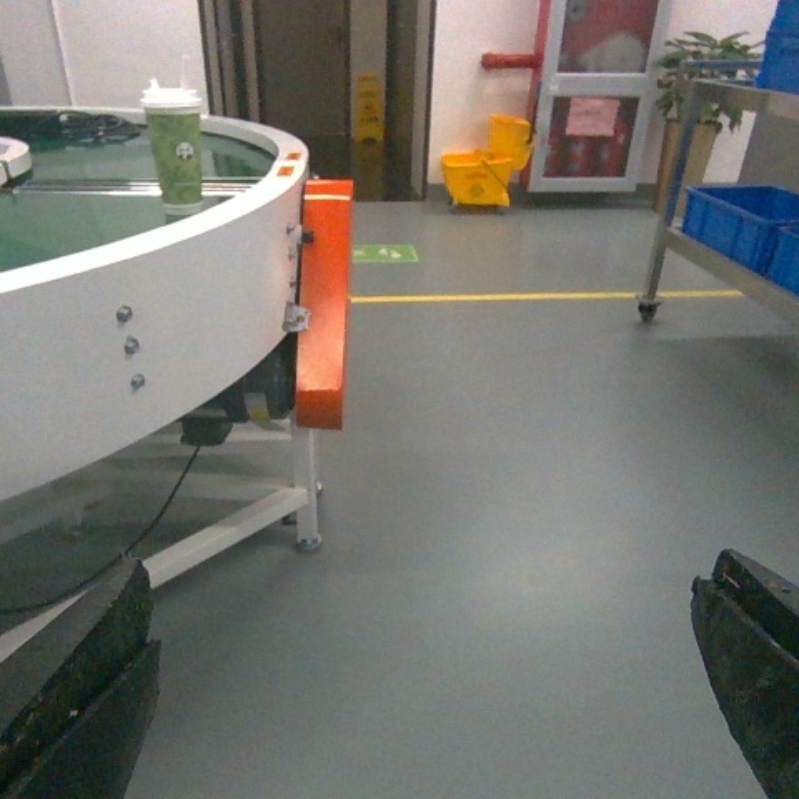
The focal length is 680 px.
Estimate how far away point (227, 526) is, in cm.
138.8
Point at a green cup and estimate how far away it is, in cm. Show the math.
Position in the image: (170, 109)
Edges: (152, 147), (198, 147)
Apparent size = 198 - 152 = 46 px
Physical size: about 6.8 cm
Distance = focal length * physical size / apparent size = 680 * 6.8 / 46 = 100.5 cm
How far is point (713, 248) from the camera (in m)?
2.29
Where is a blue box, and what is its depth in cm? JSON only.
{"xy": [736, 220], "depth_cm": 215.9}
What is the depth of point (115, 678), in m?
0.09
